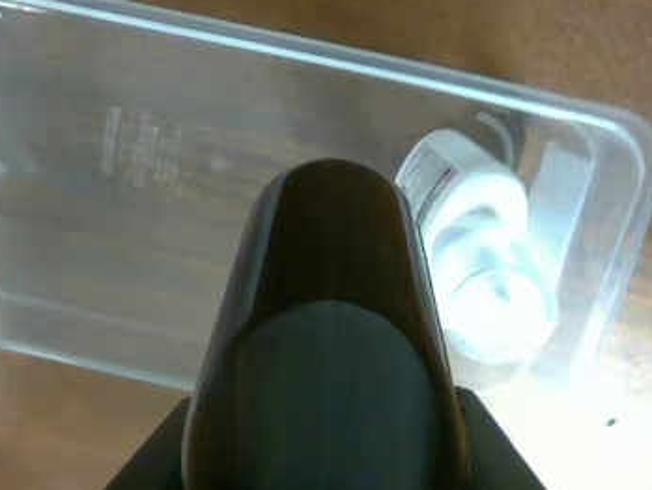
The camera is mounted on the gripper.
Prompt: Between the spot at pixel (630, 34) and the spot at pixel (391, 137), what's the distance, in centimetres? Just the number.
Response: 11.9

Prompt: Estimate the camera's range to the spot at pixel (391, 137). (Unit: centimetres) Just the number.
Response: 29.8

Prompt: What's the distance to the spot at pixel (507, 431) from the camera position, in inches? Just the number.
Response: 13.8

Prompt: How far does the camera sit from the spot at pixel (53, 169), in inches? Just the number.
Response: 12.0

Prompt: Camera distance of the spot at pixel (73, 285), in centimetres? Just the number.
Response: 32.7

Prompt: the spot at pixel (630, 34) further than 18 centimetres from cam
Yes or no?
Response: yes

